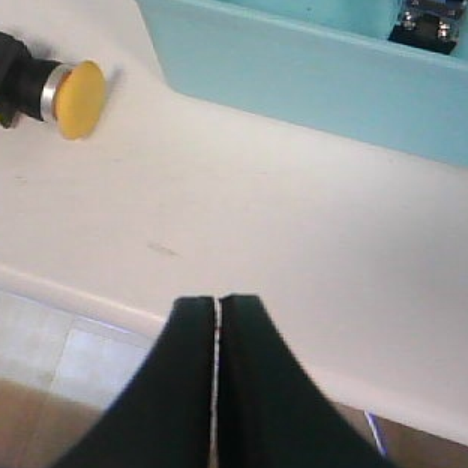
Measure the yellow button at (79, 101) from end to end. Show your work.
Real span: about 3.8 cm
Edge pixels: (68, 136), (92, 62)
Apparent span = sqrt((92 - 68)^2 + (136 - 62)^2) = 78 px
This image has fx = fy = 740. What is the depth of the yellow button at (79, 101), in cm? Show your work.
Depth = focal length * real span / apparent span = 740 * 3.8 / 78 = 36.1 cm
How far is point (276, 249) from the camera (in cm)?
35.6
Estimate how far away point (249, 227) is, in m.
0.360
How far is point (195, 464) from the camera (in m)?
0.070
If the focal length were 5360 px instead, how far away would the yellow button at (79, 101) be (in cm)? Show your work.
Depth = focal length * real span / apparent span = 5360 * 3.8 / 78 = 261.1 cm
